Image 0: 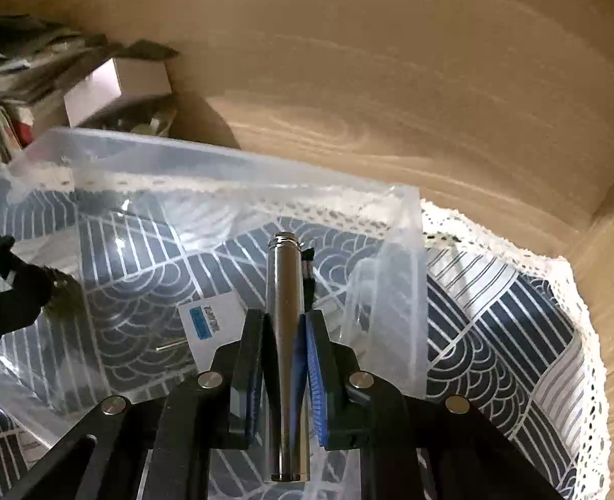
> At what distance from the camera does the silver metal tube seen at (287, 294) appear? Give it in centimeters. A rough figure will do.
12 centimetres
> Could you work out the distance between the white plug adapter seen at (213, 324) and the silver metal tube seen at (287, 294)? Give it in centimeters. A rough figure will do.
4 centimetres
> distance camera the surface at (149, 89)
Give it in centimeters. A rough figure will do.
21 centimetres
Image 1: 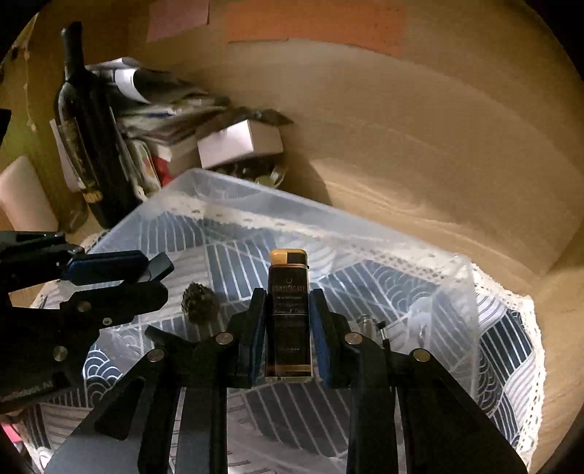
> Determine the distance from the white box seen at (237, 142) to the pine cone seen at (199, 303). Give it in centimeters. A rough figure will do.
15 centimetres
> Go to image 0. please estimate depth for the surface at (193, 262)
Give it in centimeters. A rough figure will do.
19 centimetres
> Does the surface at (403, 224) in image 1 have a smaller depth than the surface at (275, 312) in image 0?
no
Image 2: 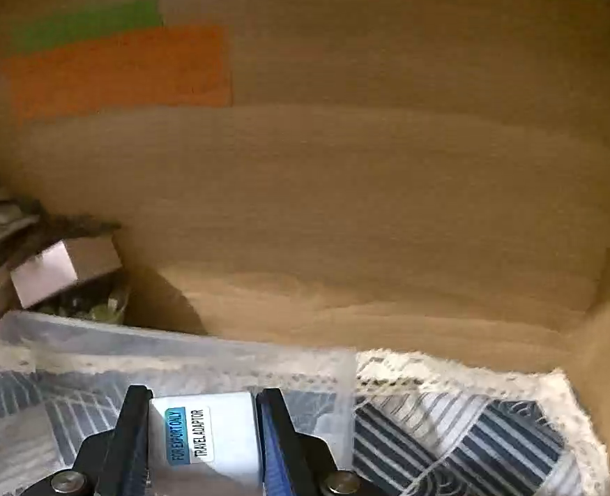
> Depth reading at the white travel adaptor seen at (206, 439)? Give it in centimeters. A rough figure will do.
10 centimetres
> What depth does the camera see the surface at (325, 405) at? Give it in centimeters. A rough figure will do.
30 centimetres
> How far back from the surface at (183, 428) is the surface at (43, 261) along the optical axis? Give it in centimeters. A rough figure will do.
19 centimetres
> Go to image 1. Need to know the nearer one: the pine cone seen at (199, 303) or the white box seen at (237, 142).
the pine cone
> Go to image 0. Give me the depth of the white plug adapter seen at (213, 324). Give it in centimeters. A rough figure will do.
13 centimetres
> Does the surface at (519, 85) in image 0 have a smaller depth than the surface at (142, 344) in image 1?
no
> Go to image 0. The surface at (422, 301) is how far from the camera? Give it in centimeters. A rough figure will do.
11 centimetres
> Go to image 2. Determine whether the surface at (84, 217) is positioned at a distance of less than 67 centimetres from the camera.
yes
